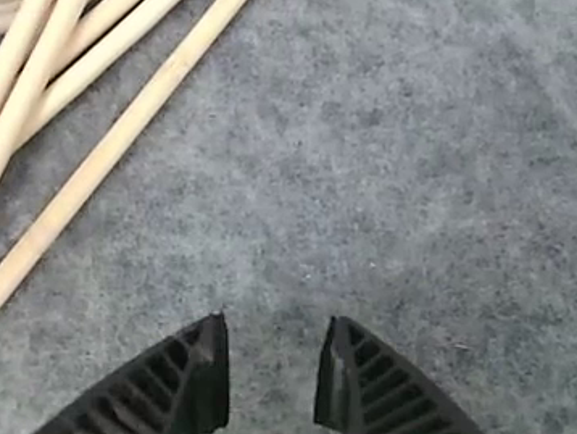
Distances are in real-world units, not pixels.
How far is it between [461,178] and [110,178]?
84 mm

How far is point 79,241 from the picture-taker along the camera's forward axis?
166 millimetres

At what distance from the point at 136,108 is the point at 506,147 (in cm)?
9.1

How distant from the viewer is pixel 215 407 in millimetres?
124

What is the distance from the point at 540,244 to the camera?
0.173 m

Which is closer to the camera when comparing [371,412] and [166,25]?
[371,412]

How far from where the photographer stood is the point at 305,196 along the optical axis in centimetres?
17.3

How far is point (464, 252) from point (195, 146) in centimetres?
6.9

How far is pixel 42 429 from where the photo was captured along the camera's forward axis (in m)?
0.099

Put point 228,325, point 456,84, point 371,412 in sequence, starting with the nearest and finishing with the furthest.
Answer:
1. point 371,412
2. point 228,325
3. point 456,84

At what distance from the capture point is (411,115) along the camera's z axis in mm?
181

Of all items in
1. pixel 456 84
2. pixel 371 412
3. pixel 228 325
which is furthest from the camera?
pixel 456 84

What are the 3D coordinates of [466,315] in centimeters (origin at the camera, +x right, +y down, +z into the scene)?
(4.1, 2.2, 16.6)

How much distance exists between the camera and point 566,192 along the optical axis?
177 mm

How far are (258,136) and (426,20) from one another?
5.5cm

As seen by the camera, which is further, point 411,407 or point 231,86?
point 231,86

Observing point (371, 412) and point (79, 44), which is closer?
point (371, 412)

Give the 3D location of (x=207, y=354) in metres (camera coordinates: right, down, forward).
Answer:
(-0.014, 0.023, 0.121)

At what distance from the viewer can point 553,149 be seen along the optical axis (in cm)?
18.1

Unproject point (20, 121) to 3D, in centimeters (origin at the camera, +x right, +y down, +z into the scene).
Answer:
(-6.1, -2.2, 16.6)

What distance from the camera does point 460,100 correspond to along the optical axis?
0.184m

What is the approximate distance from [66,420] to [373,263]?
0.283 feet

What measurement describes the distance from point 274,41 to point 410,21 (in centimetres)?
3.6
